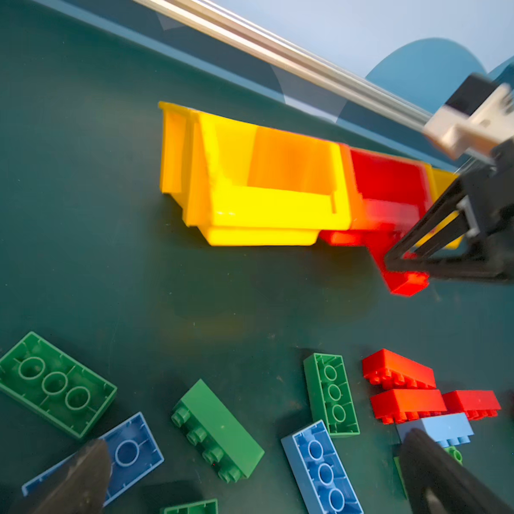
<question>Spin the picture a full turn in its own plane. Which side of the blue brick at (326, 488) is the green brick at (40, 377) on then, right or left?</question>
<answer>left</answer>
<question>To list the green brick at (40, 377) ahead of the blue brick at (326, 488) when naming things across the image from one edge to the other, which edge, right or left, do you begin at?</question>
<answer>left</answer>
